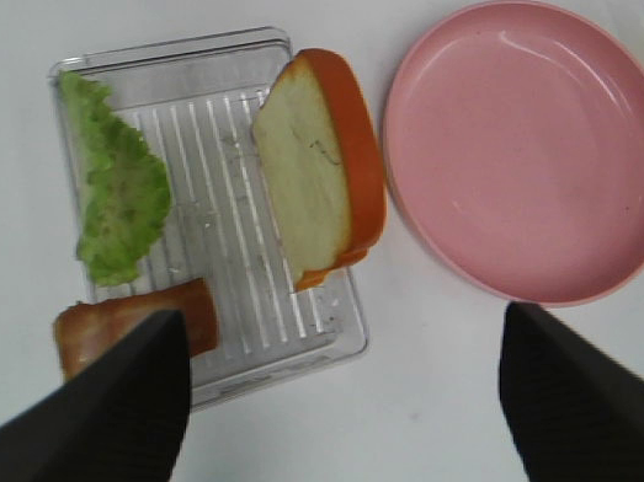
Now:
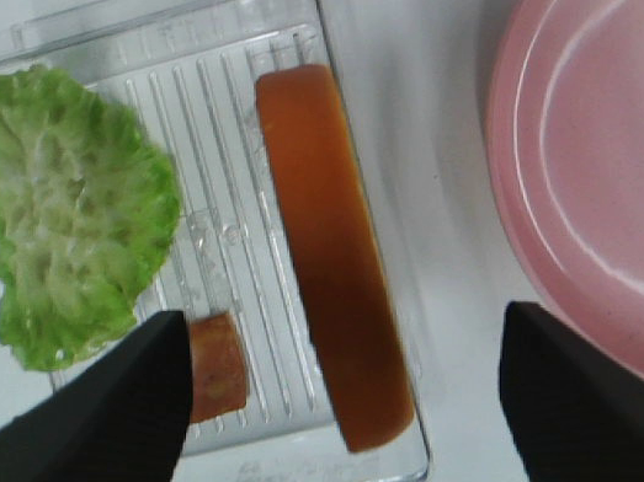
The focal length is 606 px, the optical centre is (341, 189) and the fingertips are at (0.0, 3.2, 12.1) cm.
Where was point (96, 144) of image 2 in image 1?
[114, 149]
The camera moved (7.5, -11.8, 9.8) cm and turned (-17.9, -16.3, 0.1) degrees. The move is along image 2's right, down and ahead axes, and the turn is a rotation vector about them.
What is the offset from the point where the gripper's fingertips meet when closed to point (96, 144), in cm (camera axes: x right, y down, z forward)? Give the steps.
In image 1: (114, 149)
Lens distortion: small
With the camera's turn undone = (114, 149) rotated by (17.9, 16.3, -0.1) degrees = (288, -44)
Disparity in x = 288 - 96 = 192 px
Pixels from centre = 288 - 341 = -53 px
Depth = (focal length × move right - pixels from centre × move ahead) / disparity = (606 × 7.5 - (-53) × 9.8) / 192 = (4545 - (-519.4)) / 192 = 5064.4 / 192 = 26.4 cm
Right of the camera = (x - centre x) × depth / focal length = (96 - 341) × 26.4 / 606 = -10.7 cm
Down from the camera = (y - centre y) × depth / focal length = (144 - 189) × 26.4 / 606 = -2.0 cm
From the fingertips = (right, down, depth) - fingertips = (-10.7, -2.0, 26.4) - (0.0, 3.2, 12.1) = (-10.7, -5.2, 14.3) cm
Is that point where the fingertips would close? no
